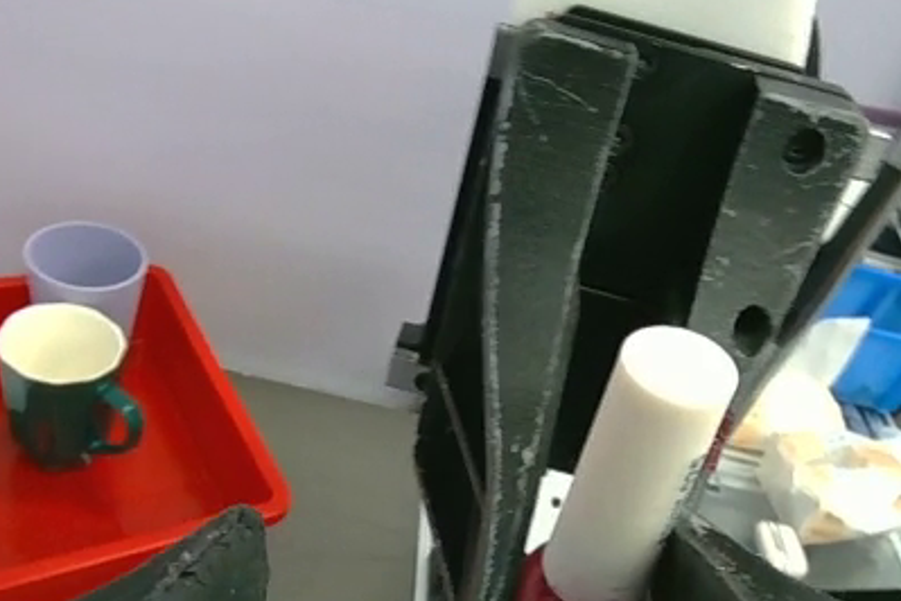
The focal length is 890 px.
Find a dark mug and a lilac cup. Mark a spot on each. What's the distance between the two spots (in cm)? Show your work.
Dark mug: pixel (62, 353), depth ≈ 62.3 cm
Lilac cup: pixel (86, 263), depth ≈ 70.6 cm
Offset across the image ≈ 8.0 cm
Depth offset = 70.6 − 62.3 = 8.3 cm
Total distance = √(offset across the image² + depth offset²) = √(8.0² + 8.3²) = 11.5 cm
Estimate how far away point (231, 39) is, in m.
0.659
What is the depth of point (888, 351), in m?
1.001
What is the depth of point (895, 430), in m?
1.055
